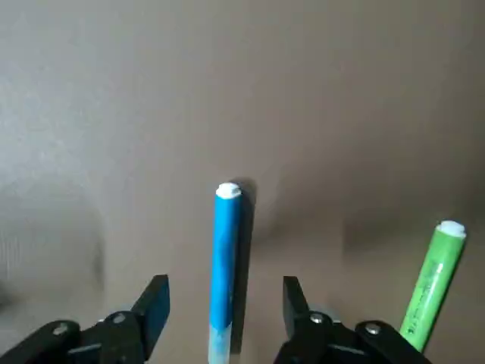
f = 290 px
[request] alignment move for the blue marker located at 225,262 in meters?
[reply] 0.003 m left and 0.002 m up.
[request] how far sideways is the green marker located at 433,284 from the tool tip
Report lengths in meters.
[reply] 0.127 m right.
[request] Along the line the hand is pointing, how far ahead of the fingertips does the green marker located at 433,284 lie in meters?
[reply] Approximately 0.026 m.
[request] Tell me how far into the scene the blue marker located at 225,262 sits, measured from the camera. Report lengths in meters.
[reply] Approximately 0.183 m.
